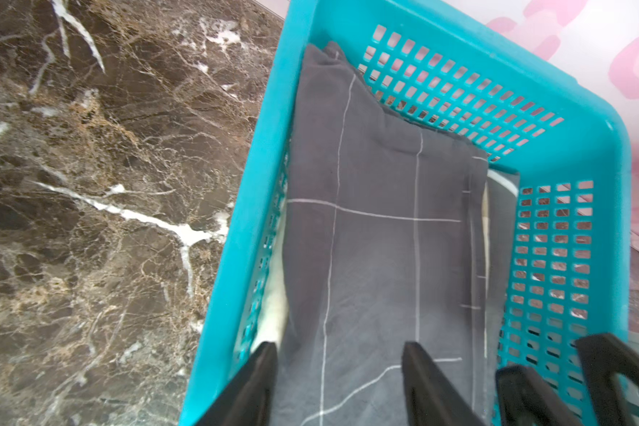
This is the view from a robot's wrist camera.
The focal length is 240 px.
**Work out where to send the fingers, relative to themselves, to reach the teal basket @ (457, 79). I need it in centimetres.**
It needs 8.2 centimeters right, 9.2 centimeters up and 13.1 centimeters forward.

